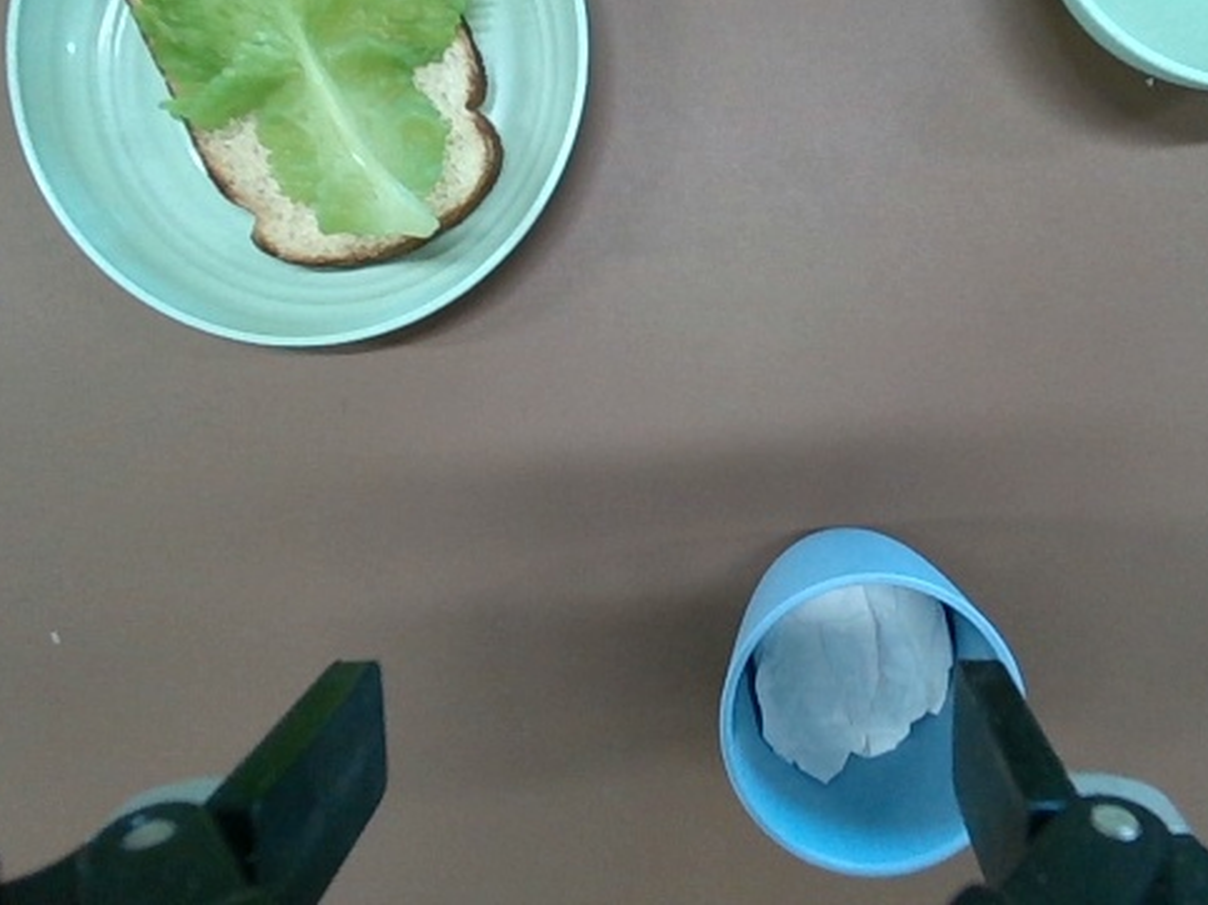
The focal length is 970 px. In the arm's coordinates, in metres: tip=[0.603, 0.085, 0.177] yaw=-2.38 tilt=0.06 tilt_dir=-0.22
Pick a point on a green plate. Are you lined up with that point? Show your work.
Green plate: at (116, 168)
Spot straight below the gripper: (723, 470)
Offset right in the picture ≈ -0.212 m
Offset up in the picture ≈ 0.111 m
Picture right, in the arm's axes = (cos(yaw), sin(yaw)) = (cos(-2.38), sin(-2.38)) = (-0.724, -0.690)
Picture up, in the arm's axes = (-sin(yaw), cos(yaw)) = (0.690, -0.724)
Move = offset right * picture right + offset up * picture up = -0.212 * (-0.724, -0.690) + 0.111 * (0.690, -0.724) = (0.230, 0.066) m
Target = tip + move = (0.603, 0.085) + (0.230, 0.066) = (0.833, 0.151) m
Distance to move = sqrt(0.230^2 + 0.066^2) = 0.239 m
Lined up (within 0.02 m)? 0.239 >= 0.02, so no
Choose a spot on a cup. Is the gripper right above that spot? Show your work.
Cup: at (884, 818)
Spot straight below the gripper: (723, 470)
Offset right in the picture ≈ 0.047 m
Offset up in the picture ≈ -0.082 m
Picture right, in the arm's axes = (cos(yaw), sin(yaw)) = (cos(-2.38), sin(-2.38)) = (-0.724, -0.690)
Picture up, in the arm's axes = (-sin(yaw), cos(yaw)) = (0.690, -0.724)
Move = offset right * picture right + offset up * picture up = 0.047 * (-0.724, -0.690) + (-0.082) * (0.690, -0.724) = (-0.091, 0.027) m
Target = tip + move = (0.603, 0.085) + (-0.091, 0.027) = (0.512, 0.112) m
Distance to move = sqrt((-0.091)^2 + 0.027^2) = 0.095 m
Lined up (within 0.02 m)? 0.095 >= 0.02, so no
